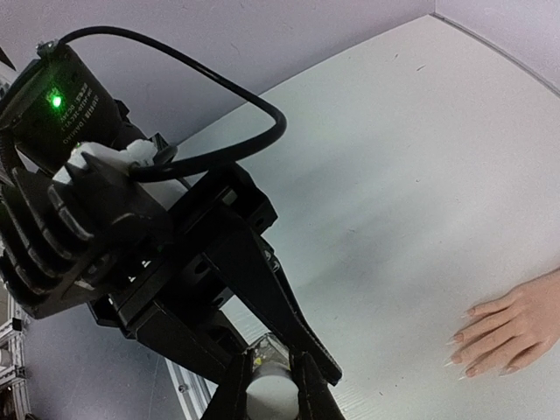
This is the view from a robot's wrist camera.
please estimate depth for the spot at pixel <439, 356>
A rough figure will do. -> roughly 277 millimetres
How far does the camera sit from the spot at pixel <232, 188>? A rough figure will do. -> roughly 136 millimetres
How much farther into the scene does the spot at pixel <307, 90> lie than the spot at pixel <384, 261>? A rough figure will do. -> roughly 191 millimetres
